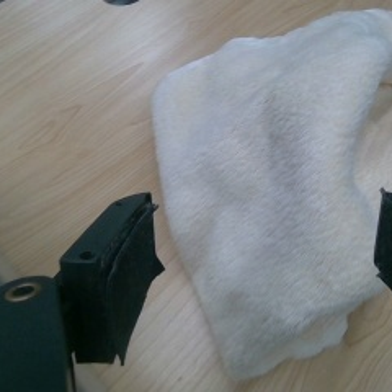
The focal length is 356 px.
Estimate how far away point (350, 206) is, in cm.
17.5
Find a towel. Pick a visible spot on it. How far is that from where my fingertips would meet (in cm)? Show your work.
Where the fingertips would meet: pixel (259, 219), depth ≈ 11.4 cm
Towel: pixel (291, 186), depth ≈ 18.5 cm
Forward = object depth - fingertip depth = 18.5 - 11.4 = 7.1 cm
Right of the fingertips ≈ 2.3 cm
Down from the fingertips ≈ -1.2 cm
Total distance = √(forward² + right² + down²) = √(7.1² + 2.3² + (-1.2)²) = 7.6 cm
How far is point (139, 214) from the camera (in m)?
0.090
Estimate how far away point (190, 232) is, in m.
0.217
